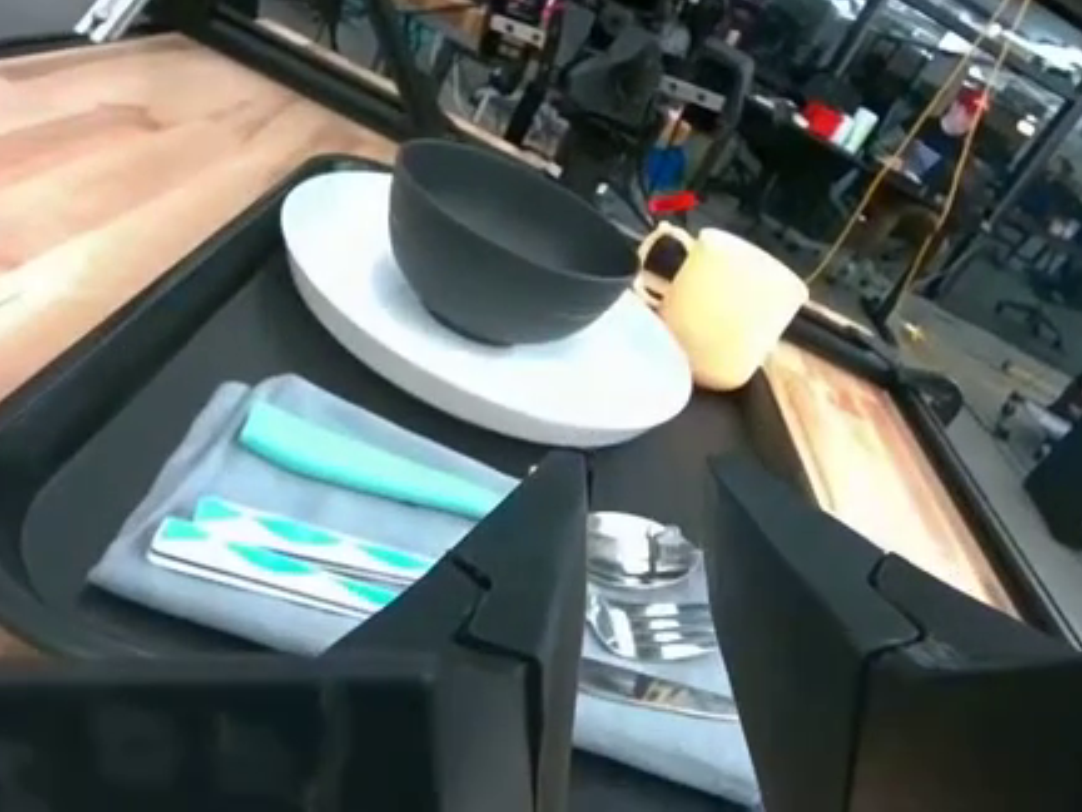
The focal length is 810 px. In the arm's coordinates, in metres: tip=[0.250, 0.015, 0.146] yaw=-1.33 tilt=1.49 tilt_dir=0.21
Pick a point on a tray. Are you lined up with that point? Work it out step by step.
Tray: pixel (116, 452)
Going straight down, the gripper lands: below the image
Error right in the image ~ -0.128 m
Error up in the image ~ 0.163 m
Image right, in the arm's axes = (cos(yaw), sin(yaw)) = (cos(-1.33), sin(-1.33)) = (0.238, -0.971)
Image up, in the arm's axes = (-sin(yaw), cos(yaw)) = (0.971, 0.238)
Move = error right * image right + error up * image up = -0.128 * (0.238, -0.971) + 0.163 * (0.971, 0.238) = (0.128, 0.163) m
Goal = tip + move = (0.250, 0.015) + (0.128, 0.163) = (0.378, 0.178) m
Distance to move = sqrt(0.128**2 + 0.163**2) = 0.207 m
Lined up (within 0.02 m)? 0.207 >= 0.02, so no
